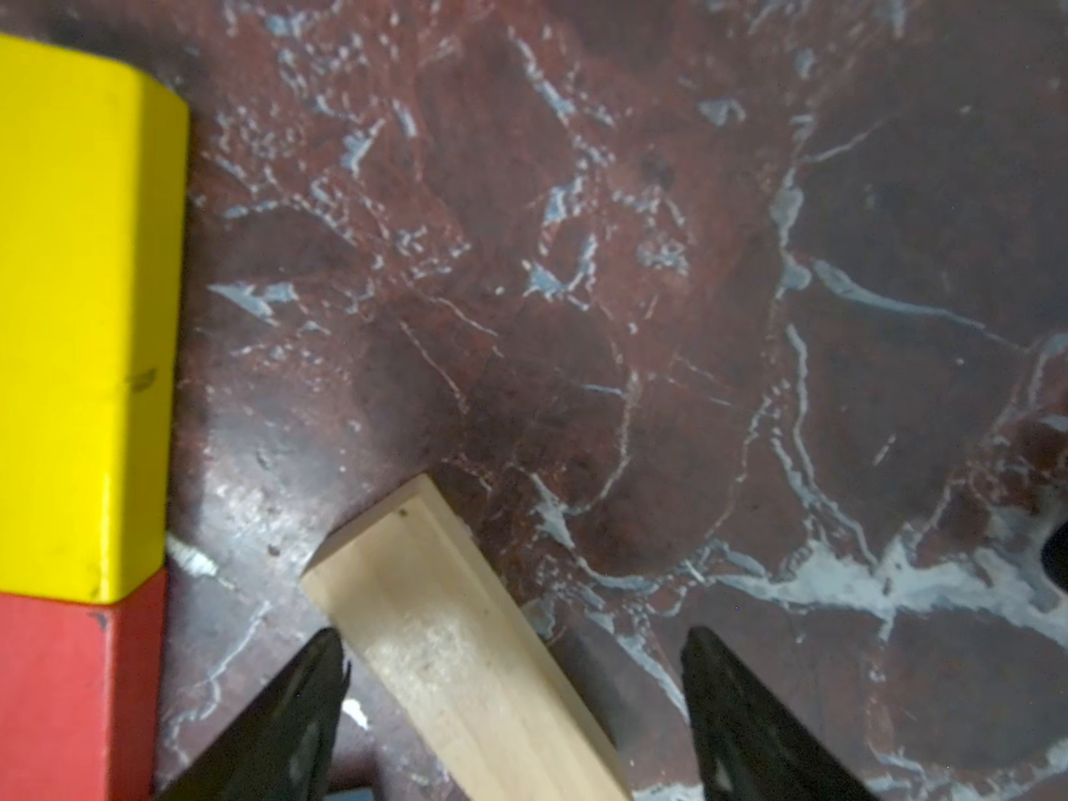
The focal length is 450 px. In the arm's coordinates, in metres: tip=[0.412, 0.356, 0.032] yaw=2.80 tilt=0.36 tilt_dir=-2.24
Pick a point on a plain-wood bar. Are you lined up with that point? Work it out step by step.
Plain-wood bar: pixel (463, 644)
Spot straight below the gripper: (513, 647)
Error right in the picture ≈ -0.011 m
Error up in the picture ≈ 0.001 m
Picture right, in the arm's axes = (cos(yaw), sin(yaw)) = (cos(2.80), sin(2.80)) = (-0.942, 0.335)
Picture up, in the arm's axes = (-sin(yaw), cos(yaw)) = (-0.335, -0.942)
Move = error right · picture right + error up · picture up = -0.011 · (-0.942, 0.335) + 0.001 · (-0.335, -0.942) = (0.010, -0.005) m
Target = tip + move = (0.412, 0.356) + (0.010, -0.005) = (0.422, 0.351) m
Length of the move = √(0.010² + (-0.005)²) = 0.011 m
Lined up (within 0.02 m)? 0.011 < 0.02, so yes
